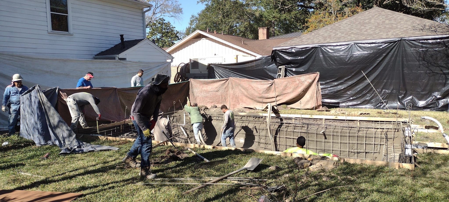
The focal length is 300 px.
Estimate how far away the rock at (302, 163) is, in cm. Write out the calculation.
Edges: (294, 162), (311, 162)
True span ≈ 29.0 cm
Apparent span = 311 − 294 = 17 px
Depth = focal length × true span / apparent span = 300 × 29.0 / 17 = 511.8 cm
